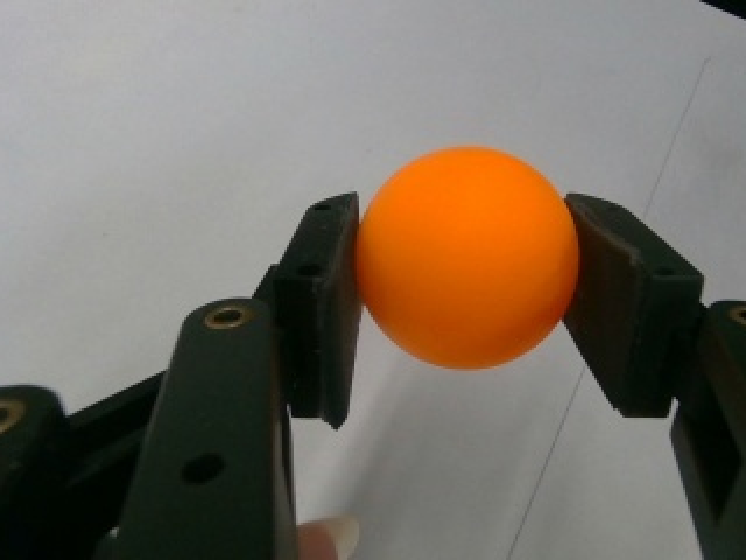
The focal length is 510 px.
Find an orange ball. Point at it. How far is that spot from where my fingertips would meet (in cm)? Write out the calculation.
Where the fingertips would meet: at (450, 258), depth ≈ 10.8 cm
Orange ball: at (467, 250), depth ≈ 8.9 cm
Ahead = object depth − fingertip depth = 8.9 − 10.8 = -1.9 cm
Right of the fingertips ≈ 0.2 cm
Down from the fingertips ≈ 0.0 cm
Distance = √(ahead² + right² + down²) = √((-1.9)² + 0.2² + 0.0²) = 1.9 cm
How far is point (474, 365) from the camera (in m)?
0.10
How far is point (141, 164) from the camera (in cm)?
18.7
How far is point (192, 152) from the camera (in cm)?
19.4
